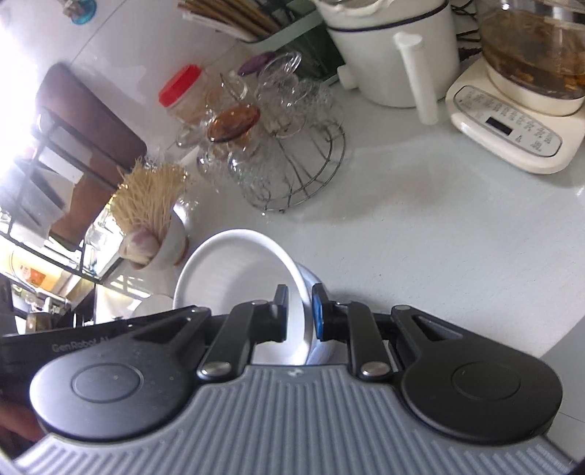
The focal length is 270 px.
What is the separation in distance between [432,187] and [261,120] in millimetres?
197

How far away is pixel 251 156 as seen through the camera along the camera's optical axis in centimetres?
28.2

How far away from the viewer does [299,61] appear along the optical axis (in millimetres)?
258

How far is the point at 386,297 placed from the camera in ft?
0.783

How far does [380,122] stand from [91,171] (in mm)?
464

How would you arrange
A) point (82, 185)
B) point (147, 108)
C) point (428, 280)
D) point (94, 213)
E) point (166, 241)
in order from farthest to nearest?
1. point (94, 213)
2. point (147, 108)
3. point (82, 185)
4. point (166, 241)
5. point (428, 280)

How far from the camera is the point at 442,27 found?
0.213 metres

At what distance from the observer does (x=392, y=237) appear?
0.262m

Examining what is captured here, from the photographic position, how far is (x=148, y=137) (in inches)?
19.38

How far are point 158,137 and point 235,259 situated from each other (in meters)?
0.467

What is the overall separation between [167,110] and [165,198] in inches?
7.03

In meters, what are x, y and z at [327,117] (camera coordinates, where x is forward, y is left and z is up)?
(0.379, -0.045, 0.161)

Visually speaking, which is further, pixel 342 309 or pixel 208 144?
pixel 208 144

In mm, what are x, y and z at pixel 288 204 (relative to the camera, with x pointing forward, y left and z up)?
(343, 10, 27)

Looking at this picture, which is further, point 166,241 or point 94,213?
point 94,213

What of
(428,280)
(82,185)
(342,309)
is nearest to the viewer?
(342,309)

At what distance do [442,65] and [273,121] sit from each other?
21.8 cm

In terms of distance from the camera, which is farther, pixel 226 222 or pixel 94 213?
pixel 94 213

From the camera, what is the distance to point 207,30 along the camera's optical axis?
14.57 inches

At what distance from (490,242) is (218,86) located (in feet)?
1.488

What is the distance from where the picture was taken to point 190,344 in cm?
6.9

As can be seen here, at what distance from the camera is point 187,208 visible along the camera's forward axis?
0.467 meters

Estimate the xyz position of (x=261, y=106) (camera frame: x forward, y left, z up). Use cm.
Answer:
(28.3, 4.0, 13.5)
